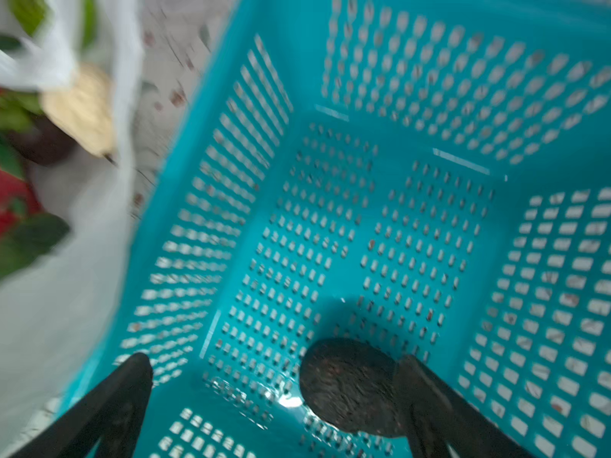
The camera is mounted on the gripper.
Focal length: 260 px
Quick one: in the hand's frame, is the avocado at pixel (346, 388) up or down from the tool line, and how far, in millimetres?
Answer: 80 millimetres down.
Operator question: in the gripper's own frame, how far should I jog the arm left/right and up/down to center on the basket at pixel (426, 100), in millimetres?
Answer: 112 millimetres right; 81 millimetres up.
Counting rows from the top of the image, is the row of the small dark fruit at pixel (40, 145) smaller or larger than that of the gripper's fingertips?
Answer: Smaller.
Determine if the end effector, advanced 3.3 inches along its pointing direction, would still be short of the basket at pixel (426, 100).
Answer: Yes.
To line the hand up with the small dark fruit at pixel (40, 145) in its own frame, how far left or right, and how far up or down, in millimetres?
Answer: 242 millimetres left; 39 millimetres up.
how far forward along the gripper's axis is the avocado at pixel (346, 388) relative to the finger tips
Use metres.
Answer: 0.047 metres.
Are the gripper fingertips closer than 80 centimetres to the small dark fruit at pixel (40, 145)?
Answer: Yes.
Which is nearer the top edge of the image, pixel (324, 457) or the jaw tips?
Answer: The jaw tips.
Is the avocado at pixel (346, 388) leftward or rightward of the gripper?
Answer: Right.
